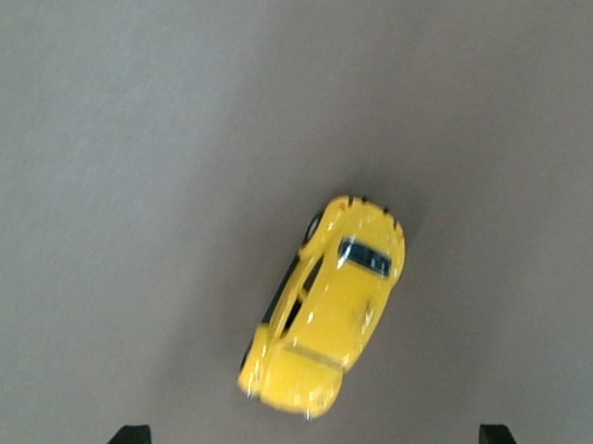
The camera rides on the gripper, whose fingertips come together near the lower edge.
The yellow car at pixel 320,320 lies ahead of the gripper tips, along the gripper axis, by 8 cm.
